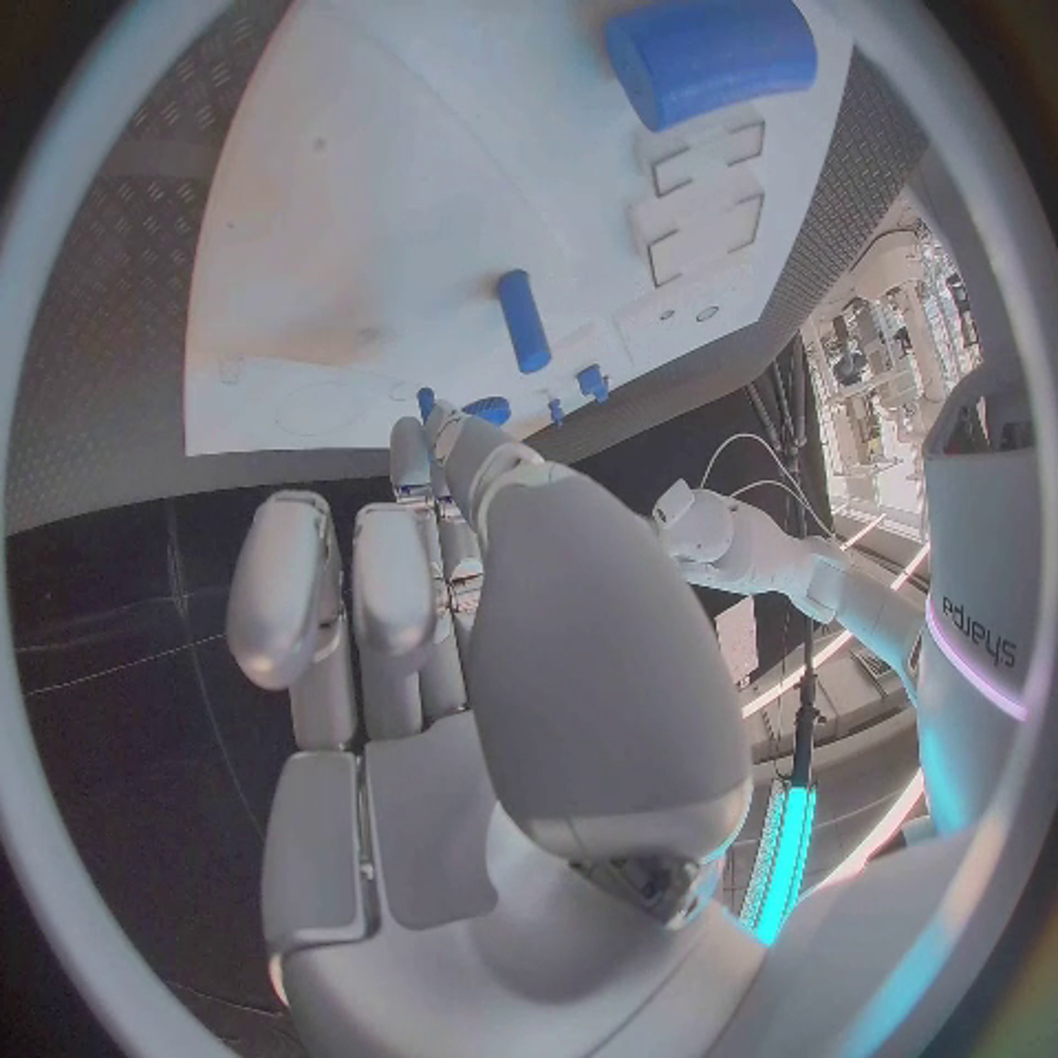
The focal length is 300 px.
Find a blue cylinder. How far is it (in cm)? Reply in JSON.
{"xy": [516, 296], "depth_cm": 12.4}
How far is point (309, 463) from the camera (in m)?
0.252
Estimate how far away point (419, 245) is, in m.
0.095
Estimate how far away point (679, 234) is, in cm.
10.5
